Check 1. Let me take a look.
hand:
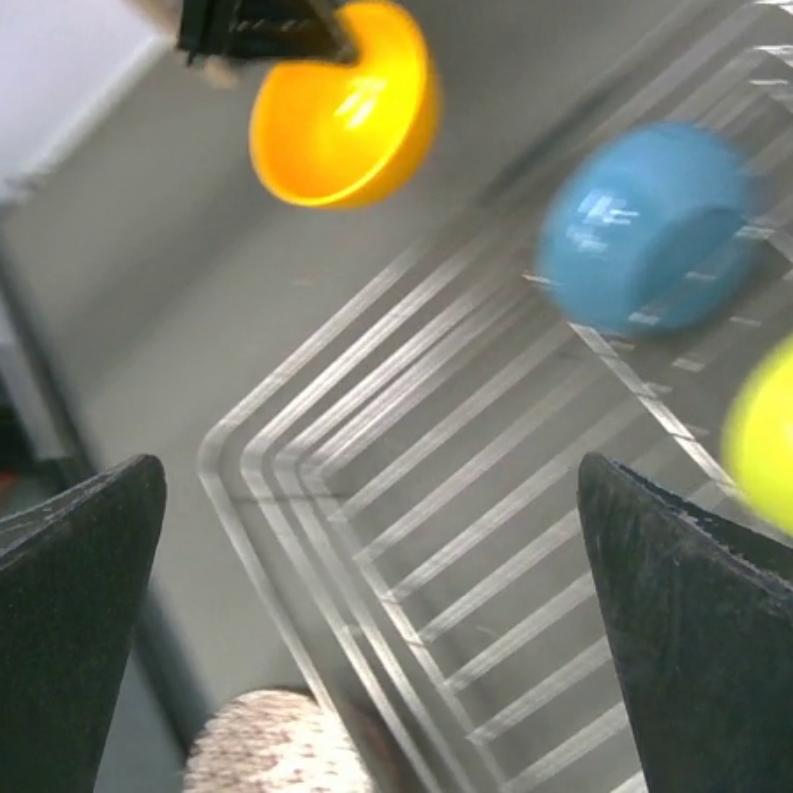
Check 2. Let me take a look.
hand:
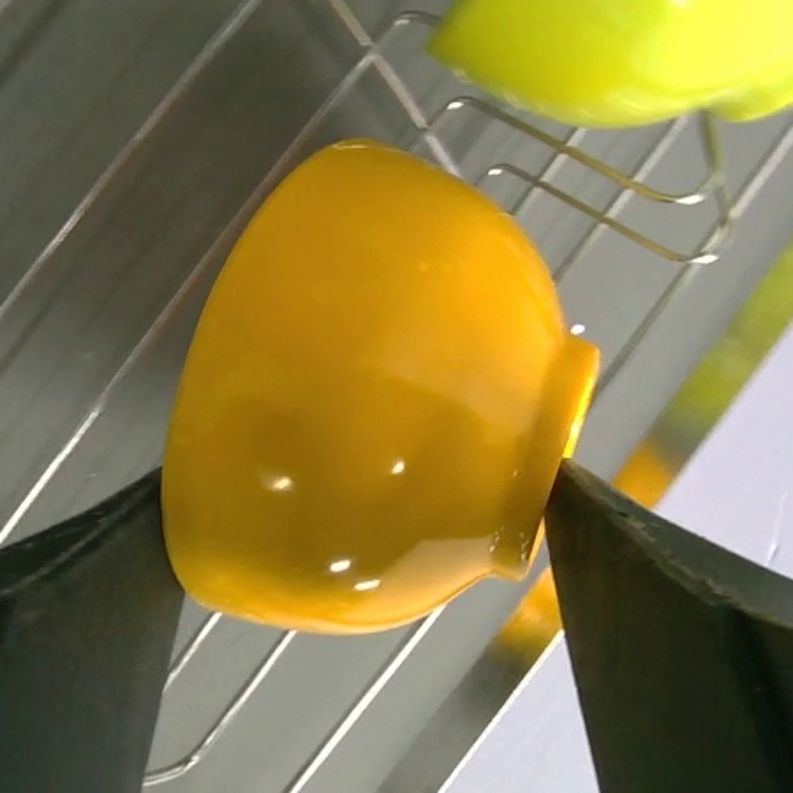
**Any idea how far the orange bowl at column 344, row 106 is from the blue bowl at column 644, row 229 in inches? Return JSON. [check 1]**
{"estimate_in": 7.4}

